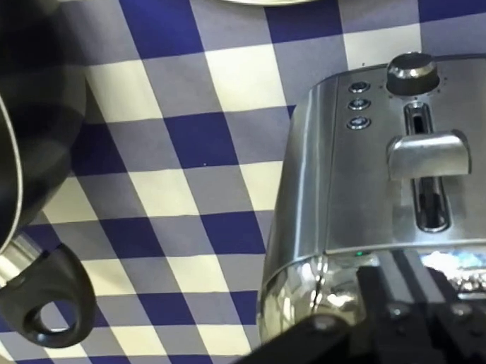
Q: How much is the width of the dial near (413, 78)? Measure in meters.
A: I'd say 0.024 meters.
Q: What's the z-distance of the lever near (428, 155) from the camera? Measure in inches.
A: Depth: 7.8 inches.
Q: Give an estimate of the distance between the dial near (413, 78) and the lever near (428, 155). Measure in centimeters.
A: Somewhere around 7.2 centimeters.
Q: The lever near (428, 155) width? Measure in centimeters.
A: 1.7 centimeters or so.
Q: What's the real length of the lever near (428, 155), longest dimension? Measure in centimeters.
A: It's 3.0 centimeters long.
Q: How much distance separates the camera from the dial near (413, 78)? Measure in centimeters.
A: It's about 25.3 centimeters away.
